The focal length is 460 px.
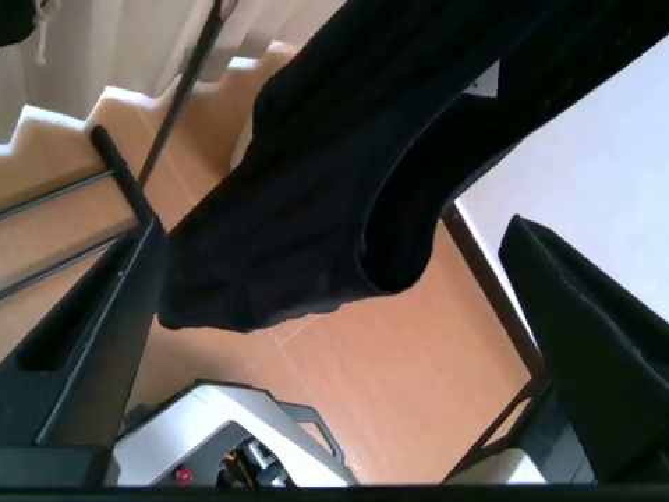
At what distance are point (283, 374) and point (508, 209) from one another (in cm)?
89.6

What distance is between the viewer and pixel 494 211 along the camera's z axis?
61.28 inches

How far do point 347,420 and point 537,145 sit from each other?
3.176 ft

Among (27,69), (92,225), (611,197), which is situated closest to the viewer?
(27,69)

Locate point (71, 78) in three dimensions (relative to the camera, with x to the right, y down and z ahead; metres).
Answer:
(-0.558, -0.366, 0.922)

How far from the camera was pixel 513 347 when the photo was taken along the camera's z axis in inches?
68.18

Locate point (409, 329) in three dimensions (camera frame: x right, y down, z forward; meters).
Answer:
(0.239, 0.256, 1.502)

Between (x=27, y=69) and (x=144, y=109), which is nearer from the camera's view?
(x=27, y=69)

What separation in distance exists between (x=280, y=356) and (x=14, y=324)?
25.25 inches

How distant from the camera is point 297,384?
1.251m

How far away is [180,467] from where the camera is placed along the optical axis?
82.9 cm

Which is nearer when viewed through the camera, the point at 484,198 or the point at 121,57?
the point at 121,57

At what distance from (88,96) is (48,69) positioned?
128 millimetres

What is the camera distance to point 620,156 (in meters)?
1.233

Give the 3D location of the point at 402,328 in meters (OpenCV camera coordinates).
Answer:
(0.215, 0.249, 1.490)

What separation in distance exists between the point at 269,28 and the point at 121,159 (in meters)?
0.560

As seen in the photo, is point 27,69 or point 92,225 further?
point 92,225

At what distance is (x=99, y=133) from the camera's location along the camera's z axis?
43.54 inches

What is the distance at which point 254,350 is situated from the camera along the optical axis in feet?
3.973

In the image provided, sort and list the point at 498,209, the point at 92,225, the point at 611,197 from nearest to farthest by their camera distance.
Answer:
the point at 92,225 < the point at 611,197 < the point at 498,209

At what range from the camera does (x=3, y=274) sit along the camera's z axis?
3.103ft

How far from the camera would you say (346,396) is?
4.326 ft

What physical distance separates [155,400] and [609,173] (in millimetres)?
1314
